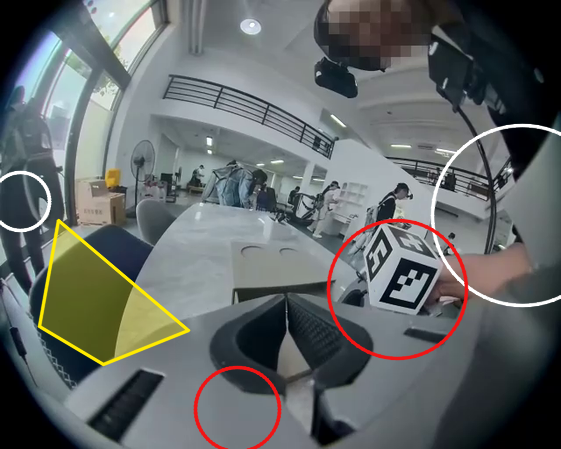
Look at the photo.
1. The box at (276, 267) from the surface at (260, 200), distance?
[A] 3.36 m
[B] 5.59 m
A
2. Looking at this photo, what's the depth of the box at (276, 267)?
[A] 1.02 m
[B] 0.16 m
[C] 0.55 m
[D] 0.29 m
D
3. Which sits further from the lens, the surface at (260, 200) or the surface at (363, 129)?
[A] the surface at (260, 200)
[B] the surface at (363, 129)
B
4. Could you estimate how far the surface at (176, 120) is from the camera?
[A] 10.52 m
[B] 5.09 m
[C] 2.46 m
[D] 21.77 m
C
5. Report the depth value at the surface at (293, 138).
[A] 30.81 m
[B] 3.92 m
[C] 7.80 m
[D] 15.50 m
B
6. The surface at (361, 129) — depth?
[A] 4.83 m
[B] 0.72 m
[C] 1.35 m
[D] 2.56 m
A
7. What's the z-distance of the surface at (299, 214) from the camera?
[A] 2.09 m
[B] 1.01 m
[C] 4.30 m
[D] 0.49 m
C
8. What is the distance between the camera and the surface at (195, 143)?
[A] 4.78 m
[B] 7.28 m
A
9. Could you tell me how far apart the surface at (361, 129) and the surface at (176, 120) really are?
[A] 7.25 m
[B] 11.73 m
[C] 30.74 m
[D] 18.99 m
A
